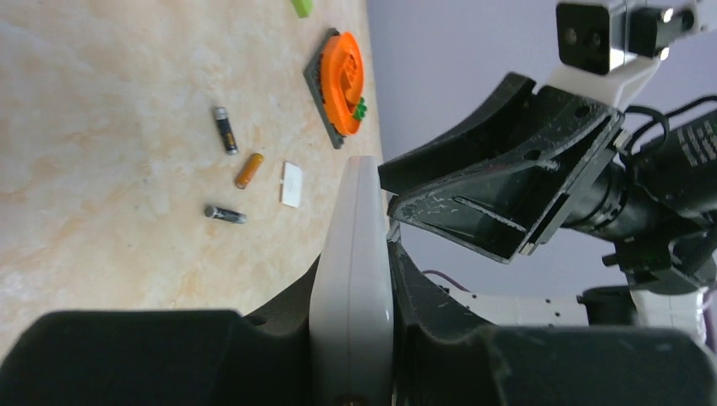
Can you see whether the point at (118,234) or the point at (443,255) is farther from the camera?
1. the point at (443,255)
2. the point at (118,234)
1
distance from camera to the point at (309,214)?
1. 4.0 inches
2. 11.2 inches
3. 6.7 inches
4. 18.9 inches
4
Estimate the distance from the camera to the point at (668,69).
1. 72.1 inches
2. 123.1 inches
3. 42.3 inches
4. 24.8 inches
4
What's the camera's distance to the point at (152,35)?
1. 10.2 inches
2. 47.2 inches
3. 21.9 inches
1
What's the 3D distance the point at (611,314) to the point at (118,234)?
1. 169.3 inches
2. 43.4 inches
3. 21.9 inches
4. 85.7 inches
3
